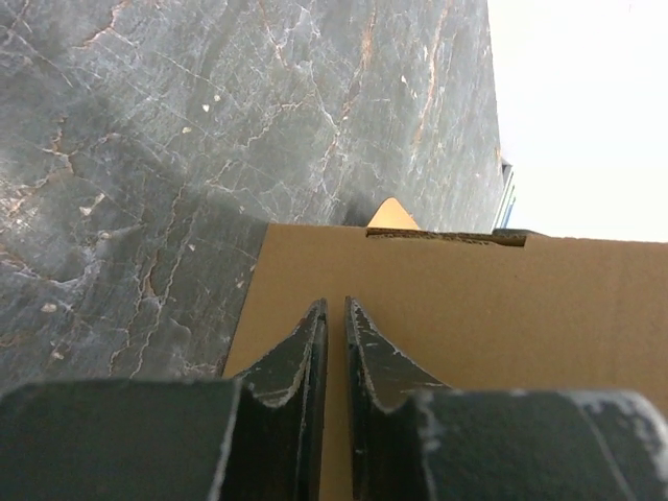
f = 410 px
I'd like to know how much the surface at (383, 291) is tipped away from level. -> approx. 86°
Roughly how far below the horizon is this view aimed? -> approx. 33°
